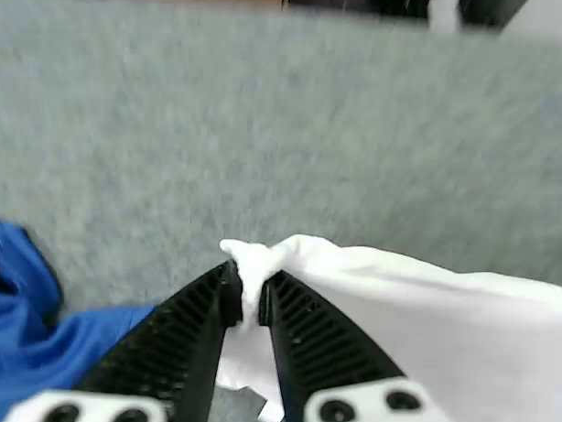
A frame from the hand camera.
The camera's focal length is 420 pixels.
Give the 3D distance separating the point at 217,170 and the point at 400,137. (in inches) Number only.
6.5
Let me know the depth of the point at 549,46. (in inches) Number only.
16.5
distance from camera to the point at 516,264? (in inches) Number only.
13.3
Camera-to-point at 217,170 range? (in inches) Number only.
13.8
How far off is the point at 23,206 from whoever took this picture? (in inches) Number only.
13.0
